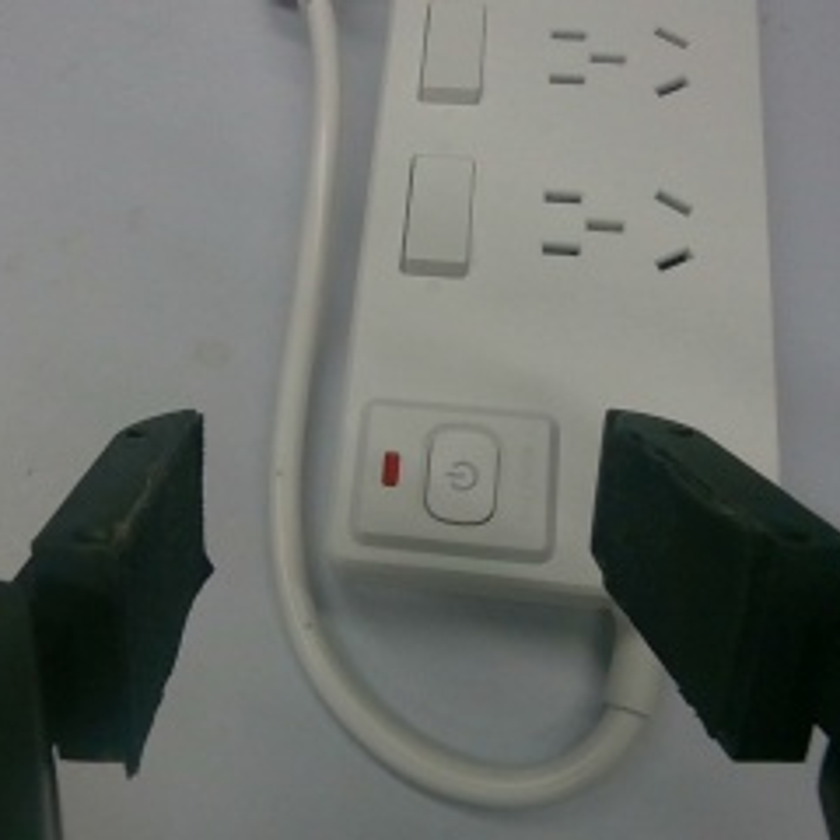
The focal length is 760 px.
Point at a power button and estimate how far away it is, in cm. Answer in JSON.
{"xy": [460, 477], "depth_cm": 14.2}
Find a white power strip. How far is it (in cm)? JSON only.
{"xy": [568, 264], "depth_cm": 15.6}
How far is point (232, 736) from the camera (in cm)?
15.8
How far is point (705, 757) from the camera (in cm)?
14.9
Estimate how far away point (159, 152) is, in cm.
20.4
